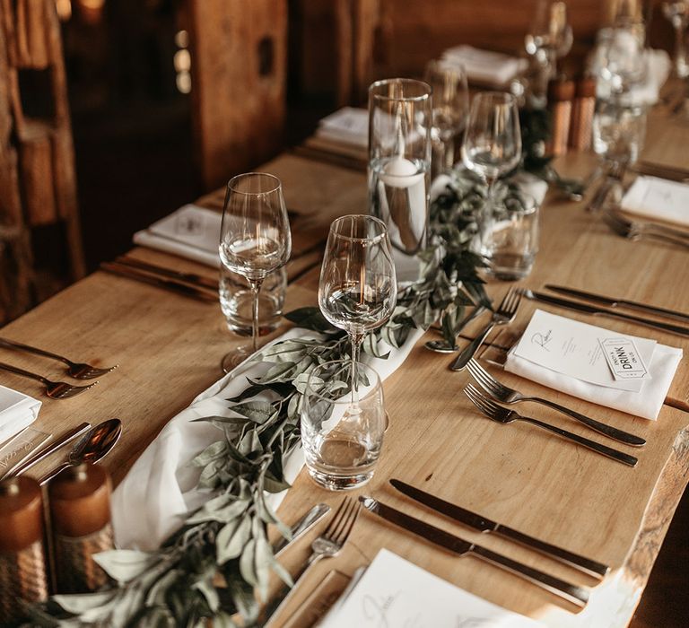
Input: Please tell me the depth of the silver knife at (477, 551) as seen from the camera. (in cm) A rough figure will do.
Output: The depth is 116cm.
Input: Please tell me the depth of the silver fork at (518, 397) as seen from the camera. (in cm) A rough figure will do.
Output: The depth is 135cm.
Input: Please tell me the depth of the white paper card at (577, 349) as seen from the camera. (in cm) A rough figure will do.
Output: The depth is 143cm.
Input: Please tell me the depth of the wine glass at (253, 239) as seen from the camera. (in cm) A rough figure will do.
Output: The depth is 135cm.
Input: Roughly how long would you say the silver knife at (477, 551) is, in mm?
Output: I'd put the silver knife at (477, 551) at 216mm.
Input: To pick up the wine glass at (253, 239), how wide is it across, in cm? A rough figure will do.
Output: I'd say 7cm.
